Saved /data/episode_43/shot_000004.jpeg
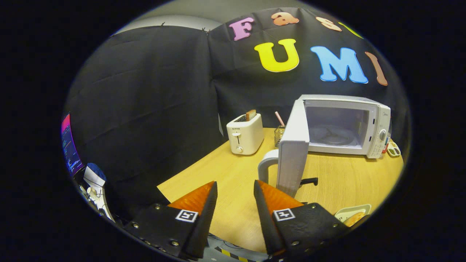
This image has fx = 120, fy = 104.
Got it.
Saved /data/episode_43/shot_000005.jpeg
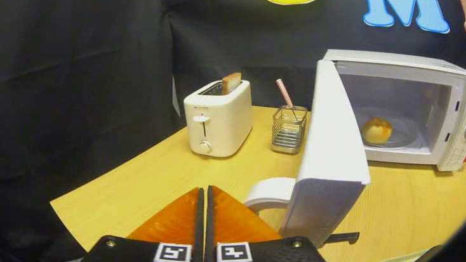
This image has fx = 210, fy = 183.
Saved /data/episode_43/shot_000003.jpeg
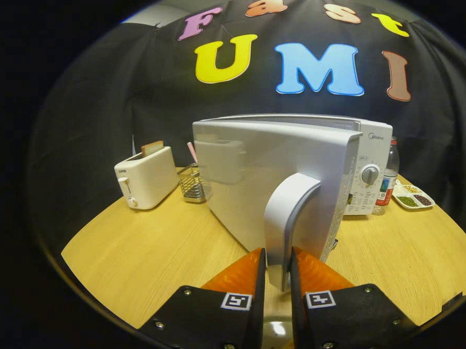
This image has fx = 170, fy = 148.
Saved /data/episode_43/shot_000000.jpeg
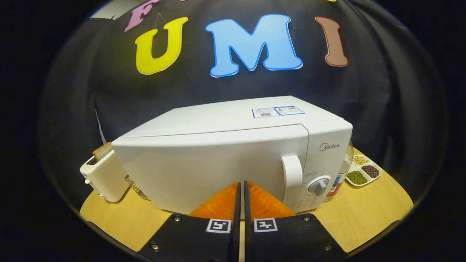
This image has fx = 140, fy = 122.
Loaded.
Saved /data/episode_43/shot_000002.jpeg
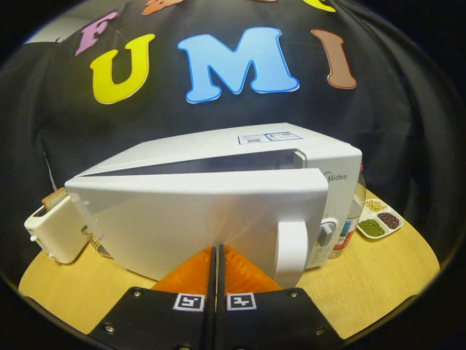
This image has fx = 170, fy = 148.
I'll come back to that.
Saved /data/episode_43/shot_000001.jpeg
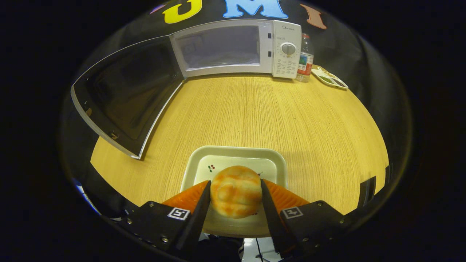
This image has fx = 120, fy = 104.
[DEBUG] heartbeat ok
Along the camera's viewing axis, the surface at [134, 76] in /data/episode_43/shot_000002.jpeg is 44.9 cm out.
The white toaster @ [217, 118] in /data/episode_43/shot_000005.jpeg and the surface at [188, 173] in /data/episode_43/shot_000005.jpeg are 15.3 cm apart.
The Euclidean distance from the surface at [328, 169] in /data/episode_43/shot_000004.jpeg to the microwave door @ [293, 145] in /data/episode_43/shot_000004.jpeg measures 33.7 cm.
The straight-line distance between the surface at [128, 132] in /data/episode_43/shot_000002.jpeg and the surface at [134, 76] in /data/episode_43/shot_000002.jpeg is 24.9 cm.
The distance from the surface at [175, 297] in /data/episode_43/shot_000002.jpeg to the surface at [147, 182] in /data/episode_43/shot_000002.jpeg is 10.8 cm.
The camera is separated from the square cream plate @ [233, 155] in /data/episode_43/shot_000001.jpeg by 18.3 cm.
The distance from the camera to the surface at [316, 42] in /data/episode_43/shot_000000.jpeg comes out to 36.8 cm.
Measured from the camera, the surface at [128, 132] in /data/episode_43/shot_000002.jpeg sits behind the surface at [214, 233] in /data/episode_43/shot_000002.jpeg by 39.6 cm.
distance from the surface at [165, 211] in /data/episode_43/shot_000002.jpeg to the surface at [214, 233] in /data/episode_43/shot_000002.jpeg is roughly 4.6 cm
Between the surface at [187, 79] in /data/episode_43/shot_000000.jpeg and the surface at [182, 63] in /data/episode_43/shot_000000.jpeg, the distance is 8.8 cm.
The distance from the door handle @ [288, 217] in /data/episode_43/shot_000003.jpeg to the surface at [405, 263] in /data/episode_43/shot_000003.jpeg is 30.1 cm.
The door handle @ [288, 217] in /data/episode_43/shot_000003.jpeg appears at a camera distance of 9.6 cm.
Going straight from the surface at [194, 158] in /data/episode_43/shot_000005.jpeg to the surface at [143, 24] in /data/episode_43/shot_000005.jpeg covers 68.4 cm.
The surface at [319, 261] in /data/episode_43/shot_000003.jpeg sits 9.7 cm from the camera.
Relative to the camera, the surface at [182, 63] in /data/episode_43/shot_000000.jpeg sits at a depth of 49.4 cm.
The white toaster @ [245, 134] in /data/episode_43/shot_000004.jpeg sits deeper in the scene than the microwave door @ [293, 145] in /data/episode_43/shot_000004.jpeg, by 38.3 cm.
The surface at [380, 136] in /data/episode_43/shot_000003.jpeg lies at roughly 21.4 cm from the camera.
